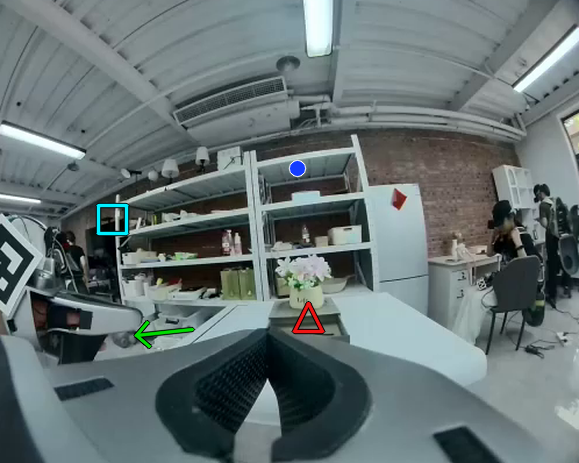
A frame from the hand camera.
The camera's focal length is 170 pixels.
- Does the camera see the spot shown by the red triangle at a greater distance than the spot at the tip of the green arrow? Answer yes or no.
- no
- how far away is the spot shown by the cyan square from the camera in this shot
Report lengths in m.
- 2.0 m
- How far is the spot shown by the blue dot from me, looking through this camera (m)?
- 1.8 m
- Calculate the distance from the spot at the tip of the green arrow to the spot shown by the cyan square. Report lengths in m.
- 1.8 m
